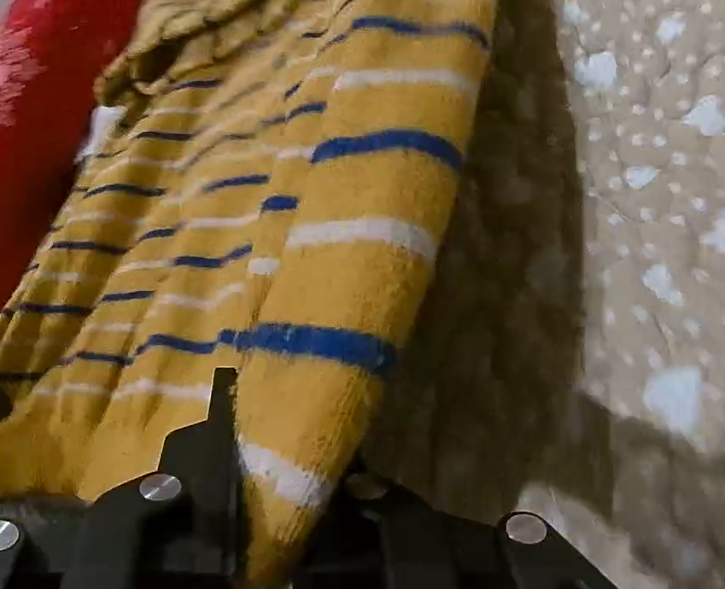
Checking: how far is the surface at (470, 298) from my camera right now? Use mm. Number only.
147
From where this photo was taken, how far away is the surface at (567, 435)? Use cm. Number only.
11.6
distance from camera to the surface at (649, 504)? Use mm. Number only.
99
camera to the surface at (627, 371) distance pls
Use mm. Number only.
110
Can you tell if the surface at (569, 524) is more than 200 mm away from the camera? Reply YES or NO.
NO
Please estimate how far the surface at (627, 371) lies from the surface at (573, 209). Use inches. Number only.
1.8
